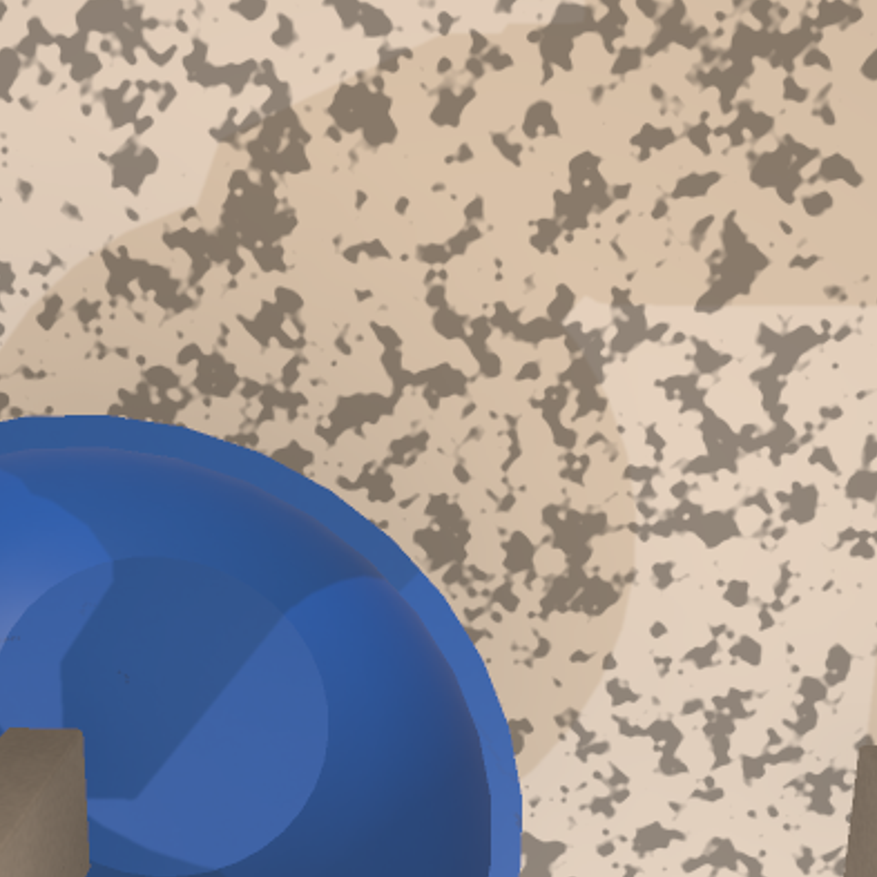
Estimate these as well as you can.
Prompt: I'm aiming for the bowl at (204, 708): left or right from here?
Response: left

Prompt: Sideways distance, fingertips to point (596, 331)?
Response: 1.6 cm right

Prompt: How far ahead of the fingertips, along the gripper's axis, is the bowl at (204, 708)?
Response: roughly 0.8 cm

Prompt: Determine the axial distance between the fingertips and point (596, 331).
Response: roughly 1.3 cm

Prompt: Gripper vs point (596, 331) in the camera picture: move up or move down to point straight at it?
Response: up

